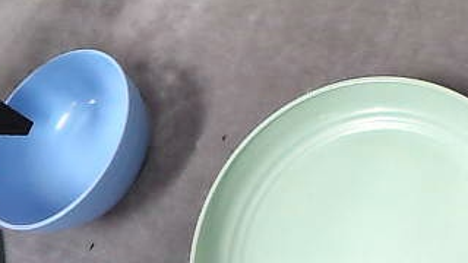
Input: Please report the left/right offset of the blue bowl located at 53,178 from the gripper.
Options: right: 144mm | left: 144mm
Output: left: 144mm
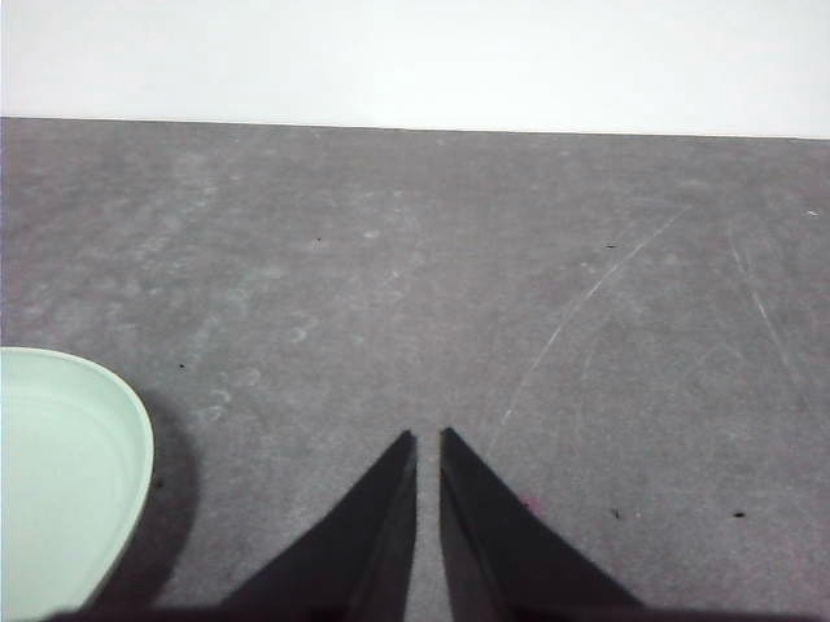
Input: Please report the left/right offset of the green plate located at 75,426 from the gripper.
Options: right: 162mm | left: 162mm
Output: left: 162mm
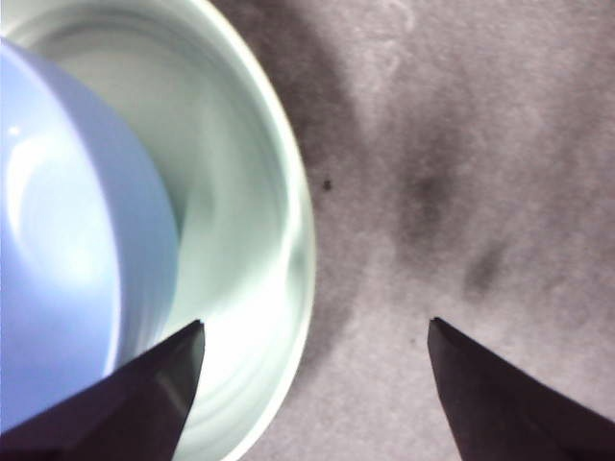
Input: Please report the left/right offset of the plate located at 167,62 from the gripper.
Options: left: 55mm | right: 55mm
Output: left: 55mm
